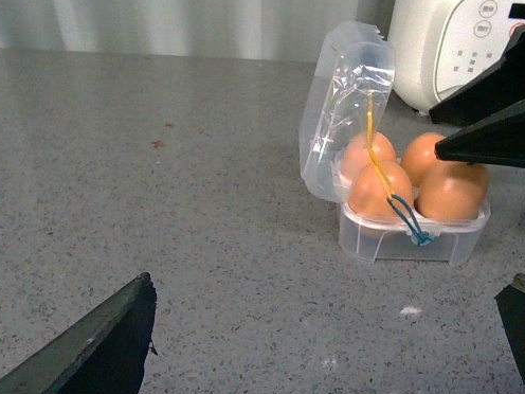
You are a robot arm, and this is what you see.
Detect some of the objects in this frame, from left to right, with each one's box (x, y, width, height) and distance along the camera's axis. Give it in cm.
brown egg: [348, 160, 66, 61], 26.8 cm
brown egg: [400, 132, 45, 55], 30.7 cm
brown egg: [416, 161, 73, 59], 26.4 cm

